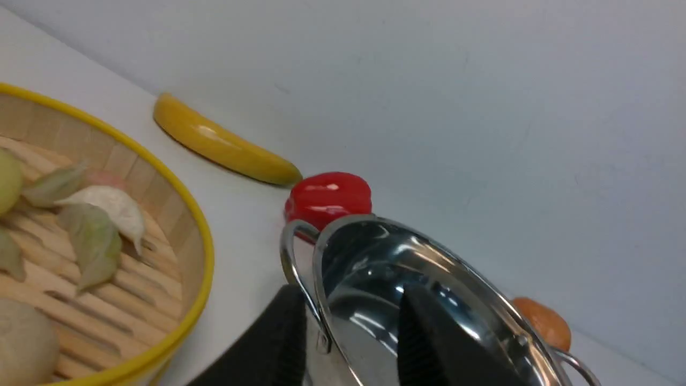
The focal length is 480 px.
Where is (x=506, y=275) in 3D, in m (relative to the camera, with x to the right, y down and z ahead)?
(0.239, 0.114, 0.720)

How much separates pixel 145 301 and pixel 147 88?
1.081 ft

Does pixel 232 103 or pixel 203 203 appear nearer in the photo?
pixel 203 203

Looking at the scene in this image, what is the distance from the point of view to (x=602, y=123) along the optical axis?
1.941 ft

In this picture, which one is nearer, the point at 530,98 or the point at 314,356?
the point at 314,356

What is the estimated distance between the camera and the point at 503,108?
576mm

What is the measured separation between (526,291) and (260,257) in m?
0.473

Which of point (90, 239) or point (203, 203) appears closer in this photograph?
point (90, 239)

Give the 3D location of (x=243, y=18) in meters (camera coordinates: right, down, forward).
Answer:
(-0.107, -0.189, 0.509)

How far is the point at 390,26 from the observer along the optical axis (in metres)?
0.519

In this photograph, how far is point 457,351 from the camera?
0.085m

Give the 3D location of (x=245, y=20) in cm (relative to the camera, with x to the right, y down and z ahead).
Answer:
(-10.5, -18.8, 51.0)

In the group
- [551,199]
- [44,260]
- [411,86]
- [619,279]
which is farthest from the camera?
[619,279]

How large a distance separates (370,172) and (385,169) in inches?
0.74

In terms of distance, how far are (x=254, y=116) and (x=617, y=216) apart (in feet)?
1.659

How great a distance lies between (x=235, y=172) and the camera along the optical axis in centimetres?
52.4

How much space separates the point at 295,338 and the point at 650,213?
2.347ft

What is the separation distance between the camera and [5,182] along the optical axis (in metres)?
0.255

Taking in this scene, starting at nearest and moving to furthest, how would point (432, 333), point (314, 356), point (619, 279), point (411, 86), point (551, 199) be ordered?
point (432, 333), point (314, 356), point (411, 86), point (551, 199), point (619, 279)

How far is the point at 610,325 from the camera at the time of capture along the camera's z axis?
2.579ft

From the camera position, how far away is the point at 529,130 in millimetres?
592

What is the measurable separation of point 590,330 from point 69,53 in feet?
2.712

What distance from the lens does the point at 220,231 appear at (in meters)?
0.431
